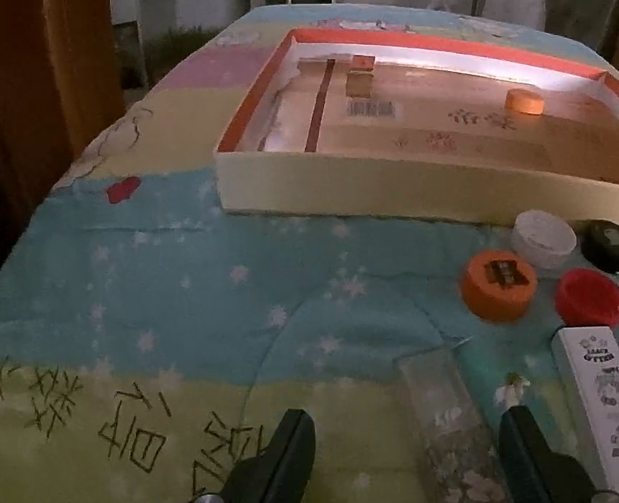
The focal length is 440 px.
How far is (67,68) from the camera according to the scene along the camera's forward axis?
249 millimetres

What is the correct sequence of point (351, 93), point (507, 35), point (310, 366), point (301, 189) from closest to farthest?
1. point (310, 366)
2. point (301, 189)
3. point (351, 93)
4. point (507, 35)

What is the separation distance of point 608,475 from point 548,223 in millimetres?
122

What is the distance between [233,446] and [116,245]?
118 mm

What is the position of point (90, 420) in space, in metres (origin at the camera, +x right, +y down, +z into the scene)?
(-0.080, 0.055, 0.134)

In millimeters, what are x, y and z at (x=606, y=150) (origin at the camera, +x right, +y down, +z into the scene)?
(209, -81, 262)

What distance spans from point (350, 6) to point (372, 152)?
1.592ft

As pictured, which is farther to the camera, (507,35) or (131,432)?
(507,35)

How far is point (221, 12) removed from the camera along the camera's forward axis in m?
1.795

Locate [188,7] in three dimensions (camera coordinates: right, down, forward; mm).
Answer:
(-621, -1131, 1790)

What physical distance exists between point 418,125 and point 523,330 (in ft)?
0.537

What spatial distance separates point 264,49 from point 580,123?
1.011 feet

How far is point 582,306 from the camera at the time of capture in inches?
5.94

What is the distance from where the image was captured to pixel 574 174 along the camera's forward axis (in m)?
0.238

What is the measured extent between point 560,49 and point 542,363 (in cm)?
56.0

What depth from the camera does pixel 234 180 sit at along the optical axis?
7.86 inches

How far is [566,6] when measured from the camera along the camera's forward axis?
4.418ft

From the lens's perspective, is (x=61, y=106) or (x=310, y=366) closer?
(x=310, y=366)

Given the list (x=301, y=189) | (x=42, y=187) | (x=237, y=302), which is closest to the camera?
(x=237, y=302)

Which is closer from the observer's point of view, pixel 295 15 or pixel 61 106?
pixel 61 106

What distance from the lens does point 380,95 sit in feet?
1.012

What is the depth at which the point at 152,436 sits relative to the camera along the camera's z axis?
0.427 feet

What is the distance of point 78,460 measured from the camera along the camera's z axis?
0.403ft
